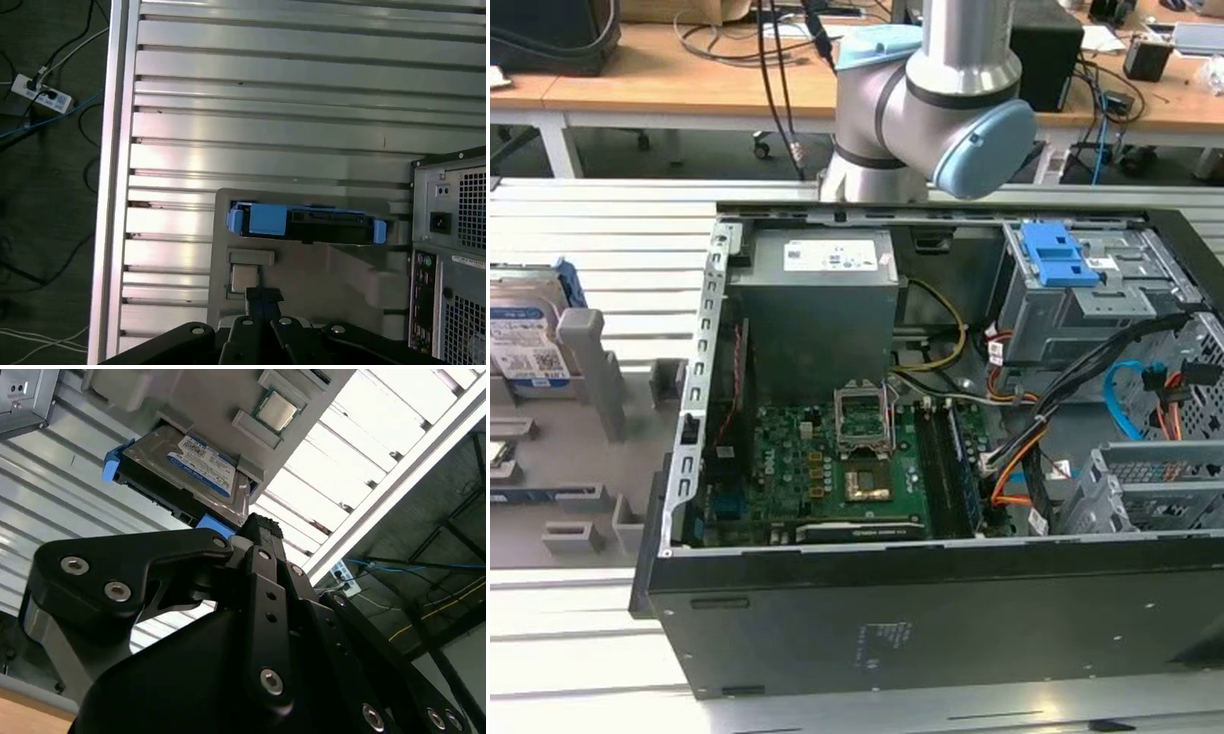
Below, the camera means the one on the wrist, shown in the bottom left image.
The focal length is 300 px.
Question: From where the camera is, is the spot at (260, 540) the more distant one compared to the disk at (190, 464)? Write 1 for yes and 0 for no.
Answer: 0

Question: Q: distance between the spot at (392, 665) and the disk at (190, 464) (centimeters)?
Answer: Approximately 21.1 cm

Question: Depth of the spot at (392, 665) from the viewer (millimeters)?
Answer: Approximately 93 mm

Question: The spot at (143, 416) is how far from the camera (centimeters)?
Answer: Approximately 32.7 cm

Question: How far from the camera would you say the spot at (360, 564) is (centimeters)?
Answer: Approximately 138.8 cm

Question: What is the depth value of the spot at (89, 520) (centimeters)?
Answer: Approximately 40.5 cm

